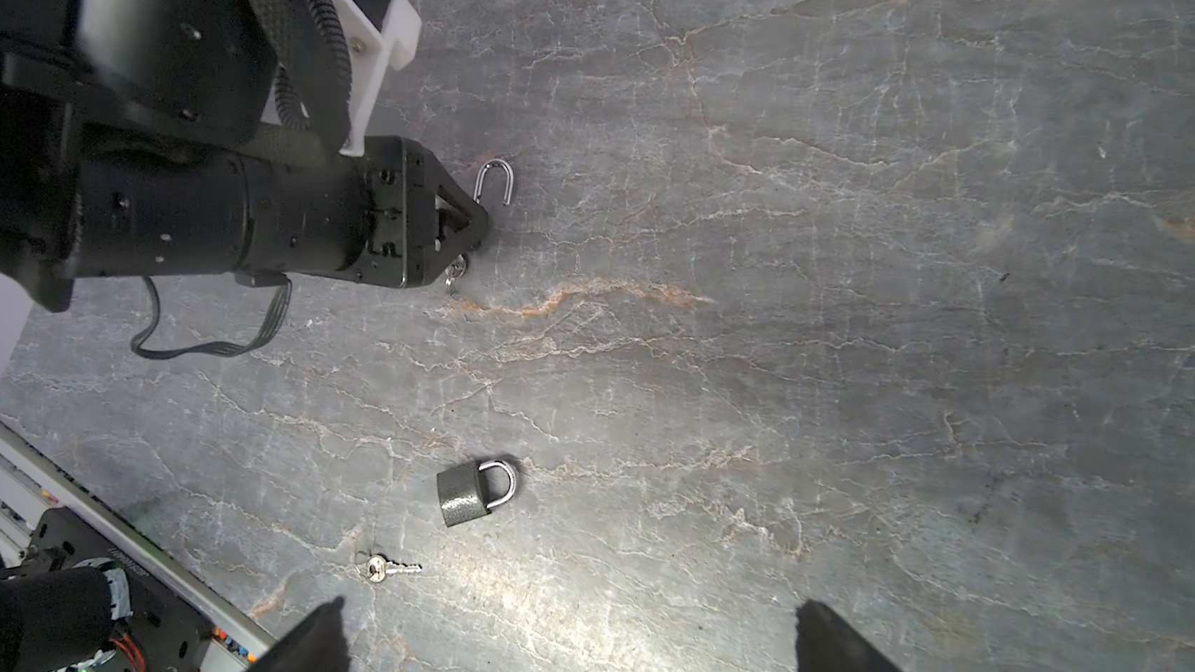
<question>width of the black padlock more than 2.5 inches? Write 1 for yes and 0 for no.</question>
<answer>0</answer>
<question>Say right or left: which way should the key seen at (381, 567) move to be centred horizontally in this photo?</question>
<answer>Right</answer>
